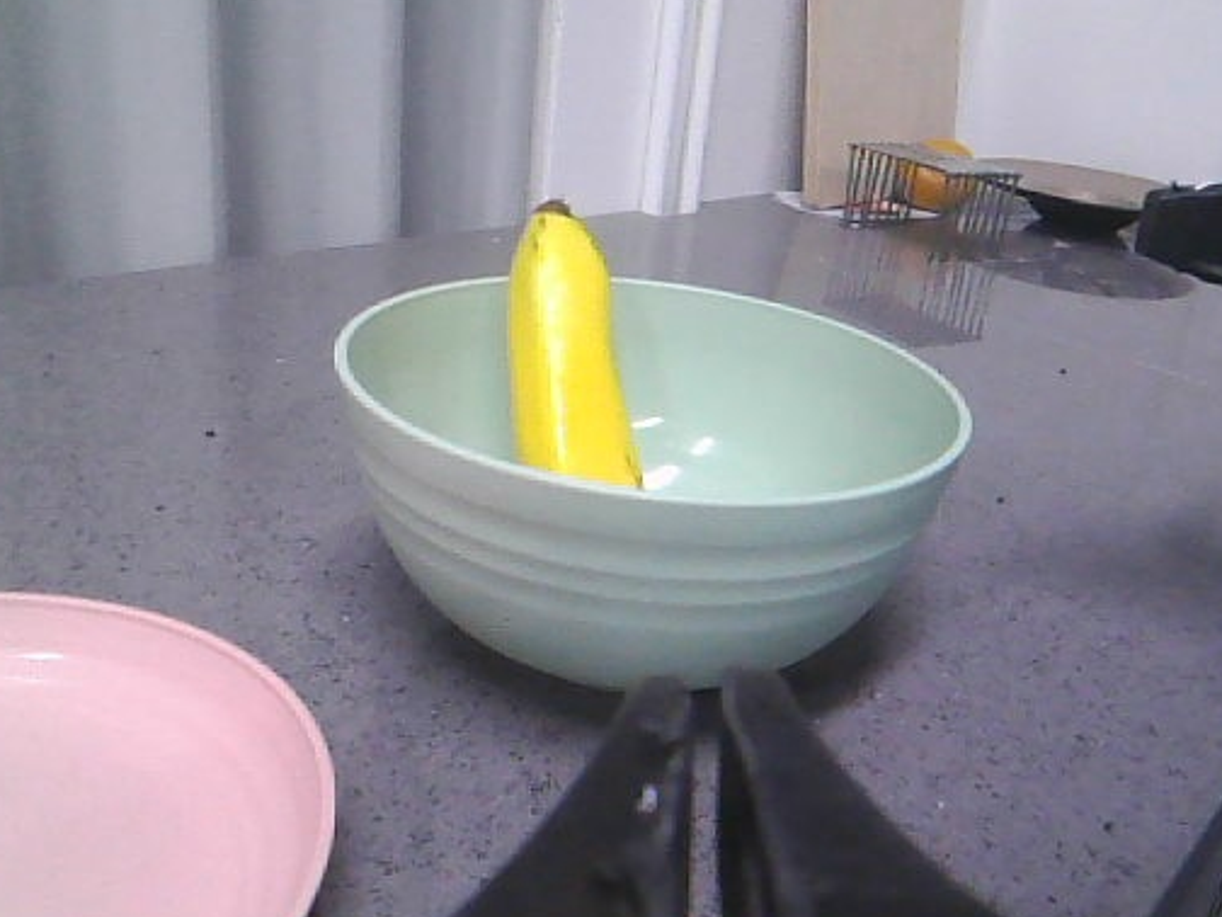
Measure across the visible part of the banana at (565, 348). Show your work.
Real span: about 3.7 cm
Opposite edges: (510, 358), (613, 341)
Span in pixels = sqrt((613 - 510)^2 + (358 - 341)^2) = 104 px
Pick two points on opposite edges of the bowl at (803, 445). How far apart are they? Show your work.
Real span: about 16.3 cm
Opposite edges: (364, 479), (941, 489)
Span in pixels = sqrt((941 - 364)^2 + (489 - 479)^2) = 577 px
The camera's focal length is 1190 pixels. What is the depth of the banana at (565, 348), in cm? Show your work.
Depth = focal length * real span / span in pixels = 1190 * 3.7 / 104 = 42.3 cm
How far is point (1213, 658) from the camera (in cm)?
46.8
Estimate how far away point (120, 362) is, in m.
0.551
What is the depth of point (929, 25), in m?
1.198
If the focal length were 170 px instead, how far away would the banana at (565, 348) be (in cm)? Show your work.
Depth = focal length * real span / span in pixels = 170 * 3.7 / 104 = 6.0 cm
